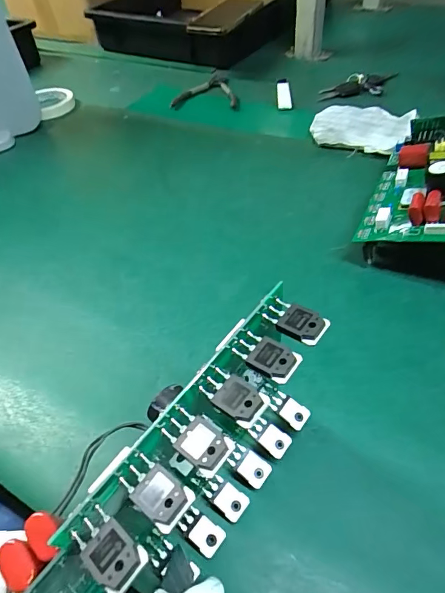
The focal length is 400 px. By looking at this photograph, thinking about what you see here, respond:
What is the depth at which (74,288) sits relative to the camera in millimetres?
398

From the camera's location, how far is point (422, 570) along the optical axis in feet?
0.733

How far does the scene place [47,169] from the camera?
1.919 feet

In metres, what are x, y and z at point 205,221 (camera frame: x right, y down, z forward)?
(-0.020, -0.088, 0.462)

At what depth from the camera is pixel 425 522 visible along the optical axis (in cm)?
23.9

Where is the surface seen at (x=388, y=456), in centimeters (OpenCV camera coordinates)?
(11.2, 10.8, 26.8)

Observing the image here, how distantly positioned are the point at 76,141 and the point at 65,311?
1.222 ft

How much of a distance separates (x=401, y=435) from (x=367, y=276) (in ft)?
0.501

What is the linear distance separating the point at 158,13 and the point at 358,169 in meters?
0.555

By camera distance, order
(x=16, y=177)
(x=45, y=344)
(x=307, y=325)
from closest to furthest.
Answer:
1. (x=307, y=325)
2. (x=45, y=344)
3. (x=16, y=177)

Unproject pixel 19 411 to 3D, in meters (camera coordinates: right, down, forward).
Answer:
(-0.156, 0.088, 0.306)

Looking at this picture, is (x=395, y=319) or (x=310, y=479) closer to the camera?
(x=310, y=479)

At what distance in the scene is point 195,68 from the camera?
77.4 cm

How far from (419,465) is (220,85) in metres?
0.675

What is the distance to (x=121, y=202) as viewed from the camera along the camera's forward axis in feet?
1.671

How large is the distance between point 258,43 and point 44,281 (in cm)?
74.2

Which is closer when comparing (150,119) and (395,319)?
(395,319)

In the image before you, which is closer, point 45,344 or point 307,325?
point 307,325

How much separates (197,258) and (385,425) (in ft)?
0.764

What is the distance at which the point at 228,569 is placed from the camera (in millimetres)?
226

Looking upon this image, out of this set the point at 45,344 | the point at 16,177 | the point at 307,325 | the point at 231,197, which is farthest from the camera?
the point at 16,177

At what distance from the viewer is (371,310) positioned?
0.353 meters

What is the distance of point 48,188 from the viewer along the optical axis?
554 mm
